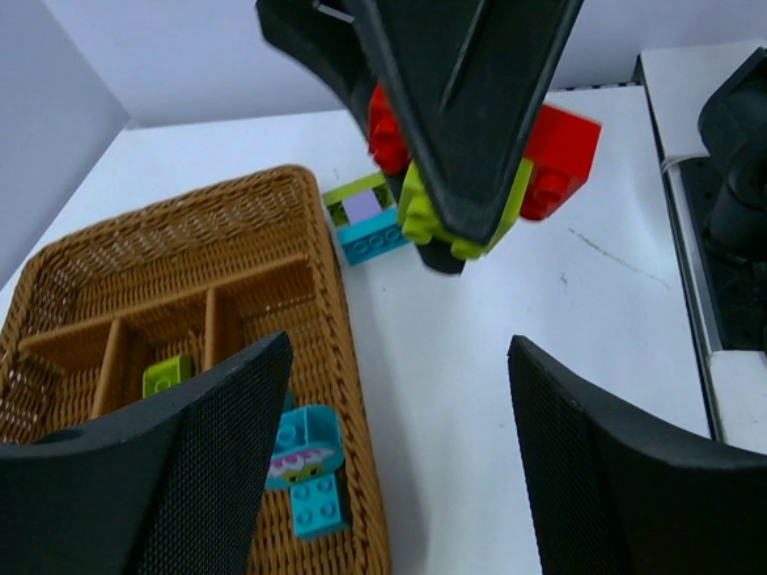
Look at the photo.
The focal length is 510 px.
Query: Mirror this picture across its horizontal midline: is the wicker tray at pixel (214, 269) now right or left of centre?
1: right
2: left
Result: 2
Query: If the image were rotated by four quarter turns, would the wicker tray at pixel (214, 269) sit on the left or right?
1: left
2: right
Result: 1
